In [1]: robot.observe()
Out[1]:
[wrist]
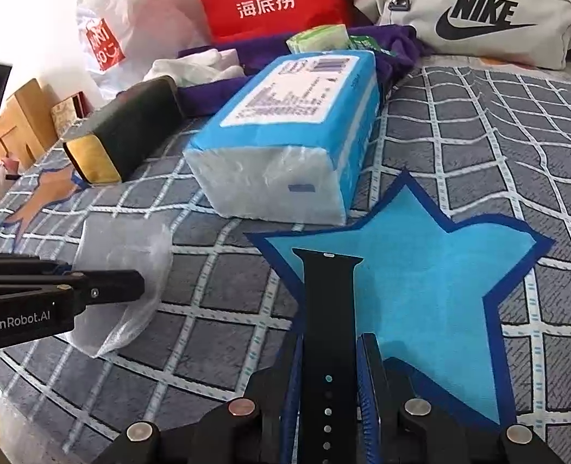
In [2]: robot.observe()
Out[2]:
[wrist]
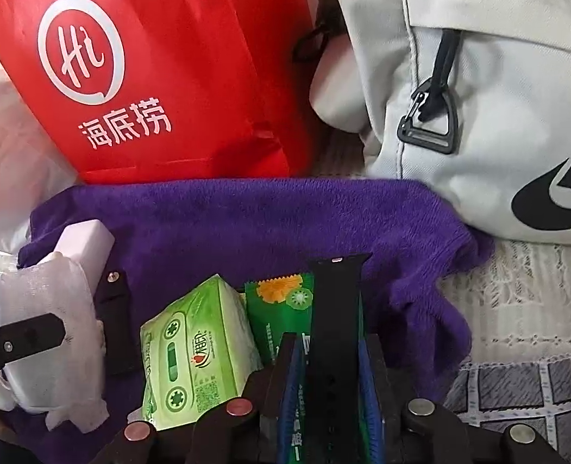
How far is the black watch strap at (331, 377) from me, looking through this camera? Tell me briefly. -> Depth: 11.6 cm.
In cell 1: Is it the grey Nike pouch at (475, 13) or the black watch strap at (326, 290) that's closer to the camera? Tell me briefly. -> The black watch strap is closer.
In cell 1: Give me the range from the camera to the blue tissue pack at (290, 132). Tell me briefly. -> Maybe 16.6 cm.
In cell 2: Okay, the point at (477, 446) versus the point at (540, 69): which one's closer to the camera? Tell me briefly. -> The point at (477, 446) is nearer the lens.
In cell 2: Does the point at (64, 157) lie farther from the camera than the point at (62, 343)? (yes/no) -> yes
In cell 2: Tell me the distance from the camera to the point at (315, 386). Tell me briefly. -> The camera is 11.4 cm from the point at (315, 386).
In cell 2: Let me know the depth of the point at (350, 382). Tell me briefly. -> The point at (350, 382) sits about 11.3 cm away.
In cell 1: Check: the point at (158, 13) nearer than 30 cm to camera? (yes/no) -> no
